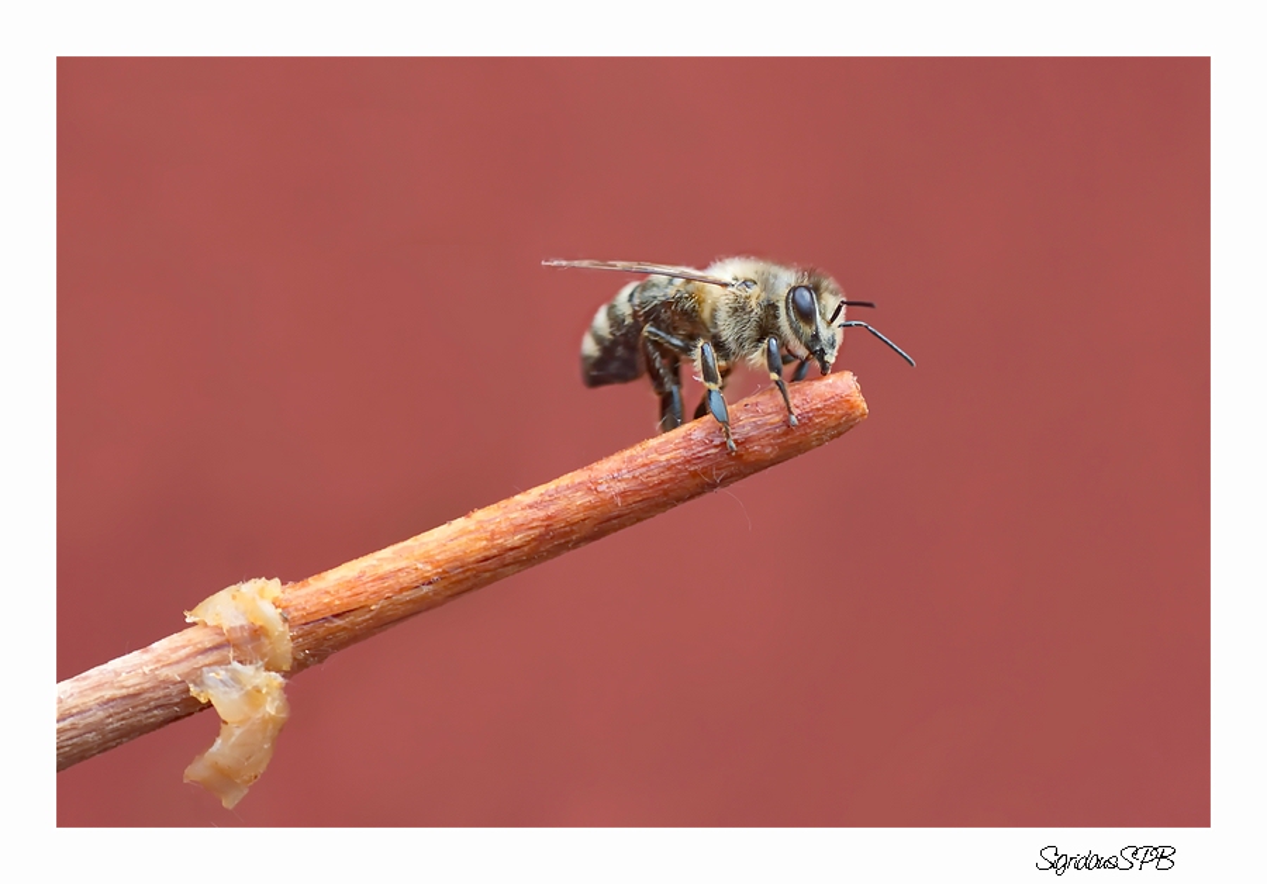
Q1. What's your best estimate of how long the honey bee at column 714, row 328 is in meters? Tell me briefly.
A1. close to 0.016m

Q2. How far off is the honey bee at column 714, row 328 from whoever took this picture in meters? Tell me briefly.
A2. Roughly 0.071m from the viewpoint.

